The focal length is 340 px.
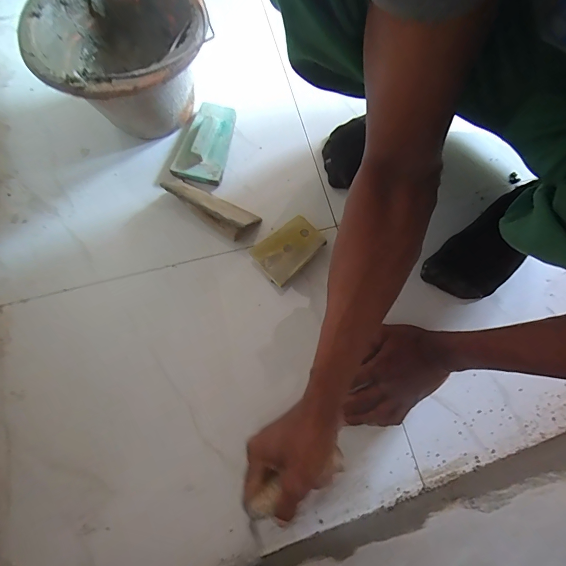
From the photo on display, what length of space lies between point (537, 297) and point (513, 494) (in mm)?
305

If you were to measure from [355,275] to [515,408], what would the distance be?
1.144 feet

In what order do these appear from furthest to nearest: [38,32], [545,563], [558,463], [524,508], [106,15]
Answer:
[106,15]
[38,32]
[558,463]
[524,508]
[545,563]

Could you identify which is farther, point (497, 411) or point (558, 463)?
point (497, 411)

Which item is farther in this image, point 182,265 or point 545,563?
point 182,265

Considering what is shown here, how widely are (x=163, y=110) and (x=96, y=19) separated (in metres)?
0.180

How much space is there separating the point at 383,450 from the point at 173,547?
300mm

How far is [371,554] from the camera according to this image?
0.371 meters

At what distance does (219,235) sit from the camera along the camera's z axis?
0.540m

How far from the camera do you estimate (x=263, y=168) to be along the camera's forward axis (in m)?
0.592

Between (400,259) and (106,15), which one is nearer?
(400,259)

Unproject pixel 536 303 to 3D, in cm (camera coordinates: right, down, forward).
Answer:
(40.7, 3.2, 54.2)

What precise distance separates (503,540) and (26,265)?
2.292 ft

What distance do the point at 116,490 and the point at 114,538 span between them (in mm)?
53

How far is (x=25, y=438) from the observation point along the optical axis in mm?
473

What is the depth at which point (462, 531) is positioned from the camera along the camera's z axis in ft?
1.163

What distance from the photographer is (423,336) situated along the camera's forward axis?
1.546 feet

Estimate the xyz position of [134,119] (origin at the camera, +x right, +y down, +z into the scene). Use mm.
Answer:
(-236, -262, 534)

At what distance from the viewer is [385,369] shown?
0.463 meters

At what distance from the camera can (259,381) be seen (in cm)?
51.3

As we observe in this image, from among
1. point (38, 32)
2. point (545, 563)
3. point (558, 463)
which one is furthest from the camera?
point (38, 32)

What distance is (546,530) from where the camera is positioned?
1.026 feet

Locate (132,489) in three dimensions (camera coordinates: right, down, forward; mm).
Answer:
(-201, 275, 467)
